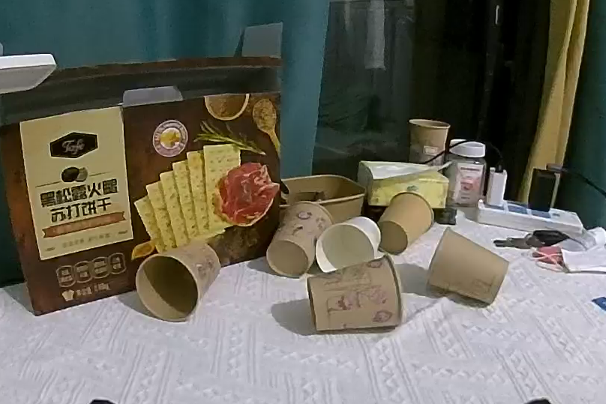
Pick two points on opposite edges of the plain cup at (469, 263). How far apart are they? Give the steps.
Actual size ≈ 6.5 cm
Edge pixels: (453, 296), (479, 245)
Apparent size = √((479 − 453)² + (296 − 245)²) = 57 px
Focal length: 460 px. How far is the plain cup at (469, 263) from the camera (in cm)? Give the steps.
Depth = focal length × actual size / apparent size = 460 × 6.5 / 57 = 52.5 cm
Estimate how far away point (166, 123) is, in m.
0.457
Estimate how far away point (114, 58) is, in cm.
49.6
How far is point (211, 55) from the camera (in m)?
0.583
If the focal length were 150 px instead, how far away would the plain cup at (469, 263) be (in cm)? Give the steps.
Depth = focal length × actual size / apparent size = 150 × 6.5 / 57 = 17.1 cm
